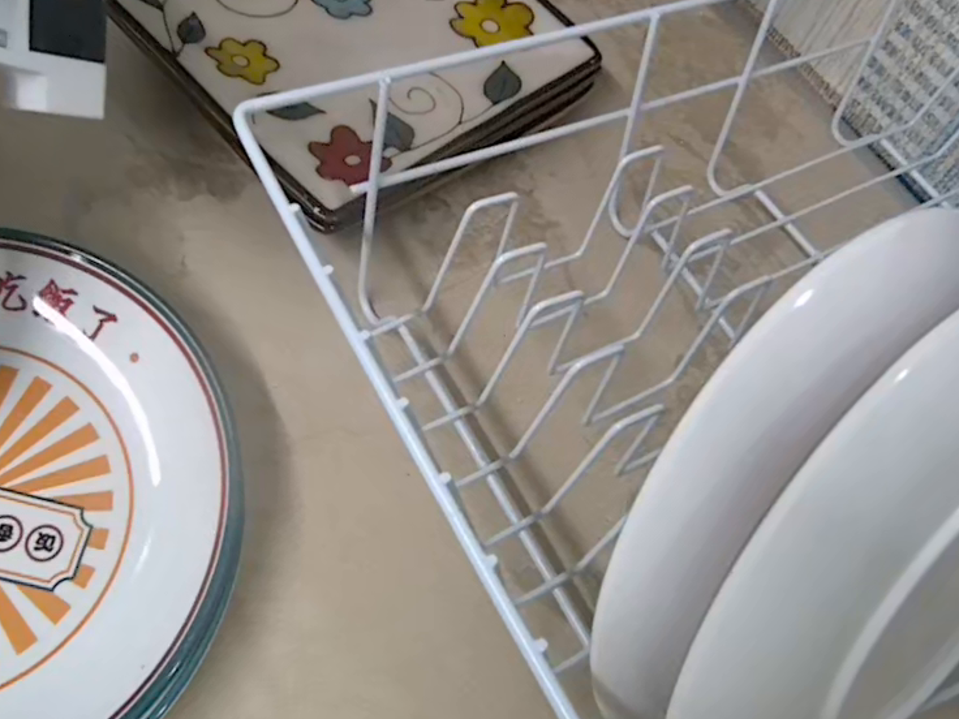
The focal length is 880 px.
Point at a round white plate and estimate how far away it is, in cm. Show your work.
Location: (919, 263)
Endpoints: (592, 676), (949, 209)
Span in pixels = √((949 − 592)² + (676 − 209)²) = 588 px
Actual span ≈ 16.5 cm
Depth = focal length × actual span ÷ span in pixels = 880 × 16.5 ÷ 588 = 24.7 cm
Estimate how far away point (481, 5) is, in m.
0.522
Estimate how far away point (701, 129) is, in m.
0.556
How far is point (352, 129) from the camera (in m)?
0.444
